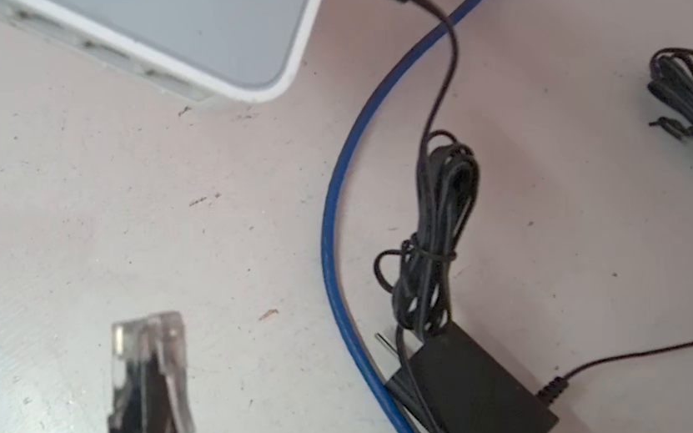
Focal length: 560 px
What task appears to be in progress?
A network cable connector appears to be being brought towards a network device to be plugged in.
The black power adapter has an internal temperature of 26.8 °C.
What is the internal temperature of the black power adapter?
The internal temperature of the black power adapter is 26.8 °C.
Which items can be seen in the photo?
White-edged grey device, blue cable, black power adapter, bundled black cords, clear-tipped connector
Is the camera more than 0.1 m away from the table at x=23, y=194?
yes
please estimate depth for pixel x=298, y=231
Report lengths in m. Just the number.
0.295
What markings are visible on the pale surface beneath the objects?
Small dark scuffs and specks
